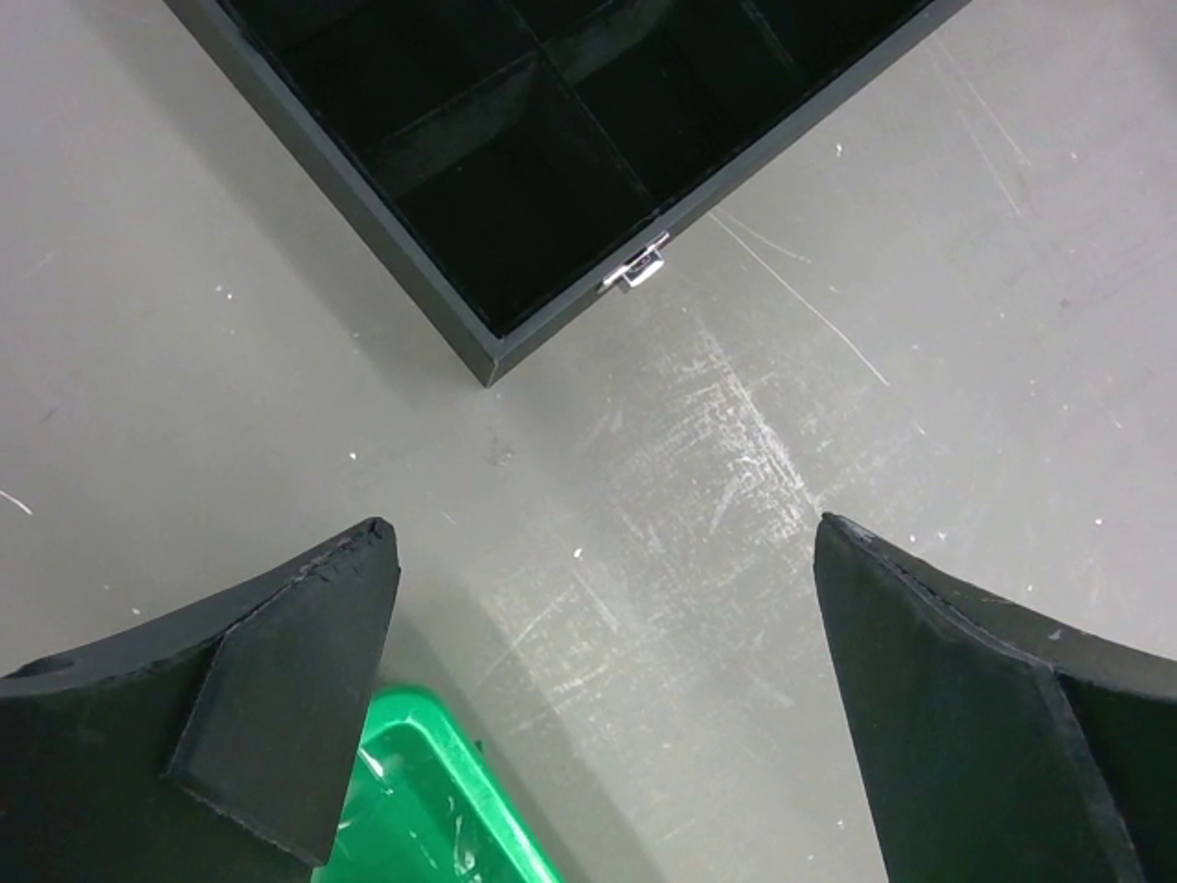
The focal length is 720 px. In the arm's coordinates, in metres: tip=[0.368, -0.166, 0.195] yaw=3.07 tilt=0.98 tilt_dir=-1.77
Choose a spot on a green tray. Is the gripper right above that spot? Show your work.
Green tray: at (427, 817)
Where the gripper would land: (534, 524)
Error right in the picture: about -0.045 m
Error up in the picture: about -0.127 m
Picture right, in the arm's axes = (cos(yaw), sin(yaw)) = (cos(3.07), sin(3.07)) = (-0.997, 0.072)
Picture up, in the arm's axes = (-sin(yaw), cos(yaw)) = (-0.072, -0.997)
Move = error right * picture right + error up * picture up = -0.045 * (-0.997, 0.072) + (-0.127) * (-0.072, -0.997) = (0.054, 0.123) m
Goal = tip + move = (0.368, -0.166) + (0.054, 0.123) = (0.422, -0.043) m
Distance to move = sqrt(0.054^2 + 0.123^2) = 0.134 m
Lined up (within 0.02 m)? 0.134 >= 0.02, so no
